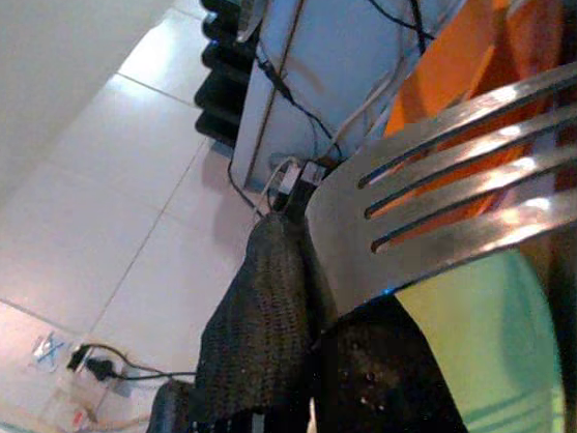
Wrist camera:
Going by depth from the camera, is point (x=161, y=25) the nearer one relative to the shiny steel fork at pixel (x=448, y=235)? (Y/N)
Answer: N.
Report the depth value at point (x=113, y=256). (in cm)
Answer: Roughly 79 cm.
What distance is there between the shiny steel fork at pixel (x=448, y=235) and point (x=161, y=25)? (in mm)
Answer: Roughly 1123 mm.
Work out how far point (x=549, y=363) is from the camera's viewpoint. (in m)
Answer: Roughly 0.16 m.
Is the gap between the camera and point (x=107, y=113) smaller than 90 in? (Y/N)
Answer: Y.
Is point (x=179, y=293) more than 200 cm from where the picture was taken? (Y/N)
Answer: N.
